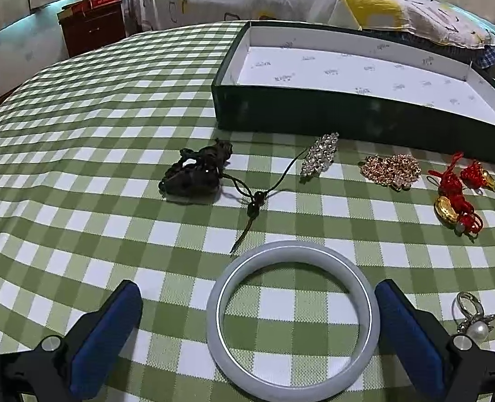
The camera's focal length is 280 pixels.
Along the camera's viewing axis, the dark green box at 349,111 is one hundred sixty-four millimetres out.
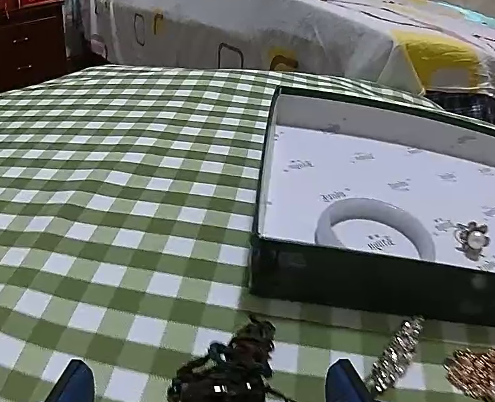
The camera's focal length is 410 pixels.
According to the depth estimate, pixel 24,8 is one thousand five hundred seventy-eight millimetres from the camera.
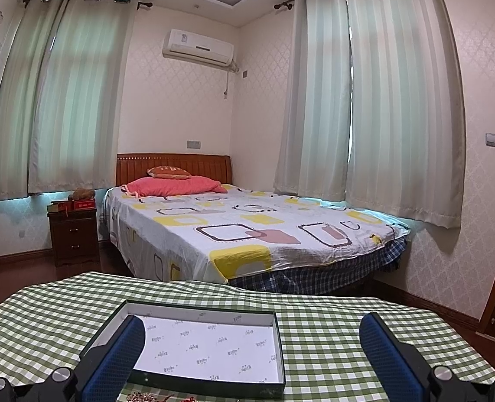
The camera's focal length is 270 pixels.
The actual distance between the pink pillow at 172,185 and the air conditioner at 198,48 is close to one thousand six hundred sixty-nine millimetres.
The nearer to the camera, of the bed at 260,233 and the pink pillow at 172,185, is the bed.
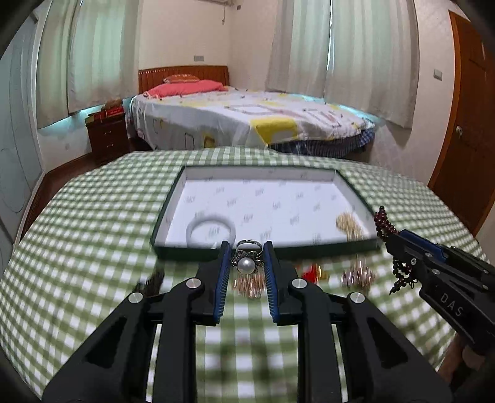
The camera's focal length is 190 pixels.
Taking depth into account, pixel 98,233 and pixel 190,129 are six hundred seventy-seven millimetres apart.
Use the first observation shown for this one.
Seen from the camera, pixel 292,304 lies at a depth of one hundred nine millimetres.
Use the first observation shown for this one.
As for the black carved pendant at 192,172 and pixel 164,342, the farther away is the black carved pendant at 192,172.
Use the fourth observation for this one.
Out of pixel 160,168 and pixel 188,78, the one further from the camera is pixel 188,78.
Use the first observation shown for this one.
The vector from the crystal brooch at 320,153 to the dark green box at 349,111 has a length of thirty-six millimetres.
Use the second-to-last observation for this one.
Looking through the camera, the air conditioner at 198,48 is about two thousand six hundred fifty-four millimetres away.
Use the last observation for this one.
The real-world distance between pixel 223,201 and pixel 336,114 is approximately one thousand two hundred fifty-nine millimetres.
